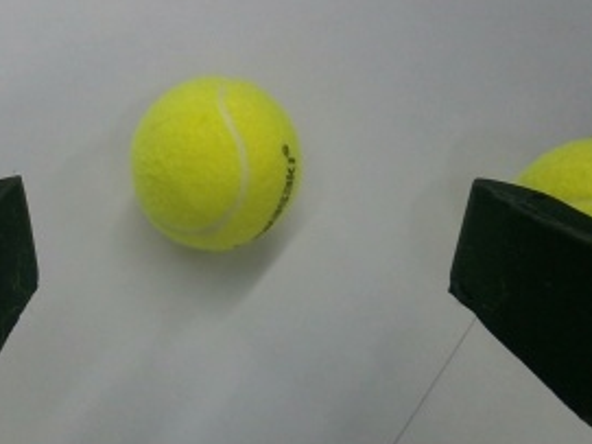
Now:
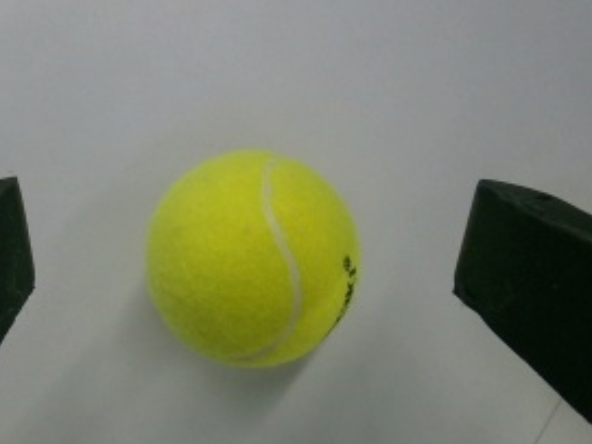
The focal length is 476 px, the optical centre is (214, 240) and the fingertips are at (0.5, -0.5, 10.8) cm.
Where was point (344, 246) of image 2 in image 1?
[285, 139]
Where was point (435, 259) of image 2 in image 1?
[377, 174]
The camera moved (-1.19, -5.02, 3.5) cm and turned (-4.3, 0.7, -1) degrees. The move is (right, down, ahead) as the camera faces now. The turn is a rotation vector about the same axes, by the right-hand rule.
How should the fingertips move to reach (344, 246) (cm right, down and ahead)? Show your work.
Same point in image 1: (285, 139)
Lens distortion: small
With the camera's turn undone = (285, 139) rotated by (4.3, -0.7, 1) degrees = (282, 102)
Parallax in y = 102 − 246 = -144 px
Pixels from centre = 102 − 240 = -138 px
Depth = (focal length × move down − pixels from centre × move ahead) ÷ parallax = (476 × (-5.02) − (-138) × 3.5) ÷ (-144) = (-2389.52 − (-483)) ÷ (-144) = -1906.52 ÷ (-144) = 13.2 cm
Right of the camera = (x − centre x) × depth ÷ focal length = (344 − 214) × 13.2 ÷ 476 = 3.6 cm
Down from the camera = (y − centre y) × depth ÷ focal length = (246 − 240) × 13.2 ÷ 476 = 0.2 cm
From the fingertips = (right, down, depth) − fingertips = (3.6, 0.2, 13.2) − (0.5, -0.5, 10.8) = (3.1, 0.7, 2.4) cm
Between the fingers? no
